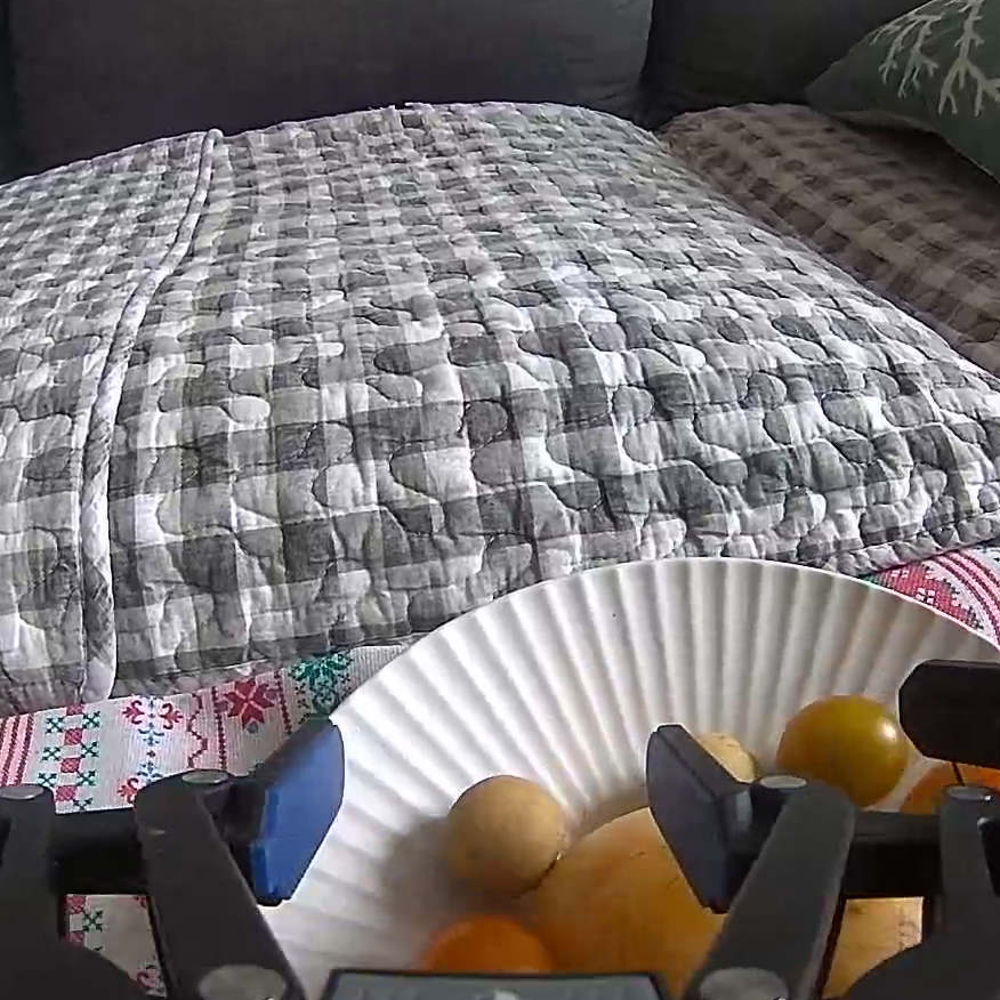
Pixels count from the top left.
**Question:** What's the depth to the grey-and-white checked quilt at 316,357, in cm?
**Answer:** 29.2 centimeters.

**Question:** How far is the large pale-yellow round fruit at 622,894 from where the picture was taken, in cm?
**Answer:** 15.7 centimeters.

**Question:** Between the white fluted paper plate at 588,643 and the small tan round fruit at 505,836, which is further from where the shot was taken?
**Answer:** The white fluted paper plate.

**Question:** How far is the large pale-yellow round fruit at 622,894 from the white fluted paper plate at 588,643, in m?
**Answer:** 0.079 meters.

